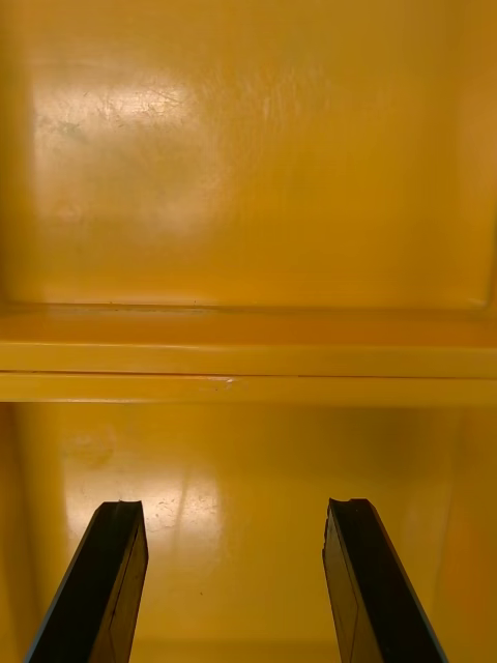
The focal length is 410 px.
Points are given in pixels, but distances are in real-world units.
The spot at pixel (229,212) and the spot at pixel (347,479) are 19.4 cm apart.
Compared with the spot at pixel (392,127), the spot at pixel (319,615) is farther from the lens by 7.9 cm.
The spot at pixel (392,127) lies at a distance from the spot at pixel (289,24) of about 7.9 cm.
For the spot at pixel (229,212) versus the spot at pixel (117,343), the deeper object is the spot at pixel (229,212).
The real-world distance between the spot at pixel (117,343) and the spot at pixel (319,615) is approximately 26.9 cm.
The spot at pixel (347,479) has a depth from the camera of 27.9 cm.
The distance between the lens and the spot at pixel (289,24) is 21.5 cm.
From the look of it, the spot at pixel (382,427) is 26.9 cm from the camera.
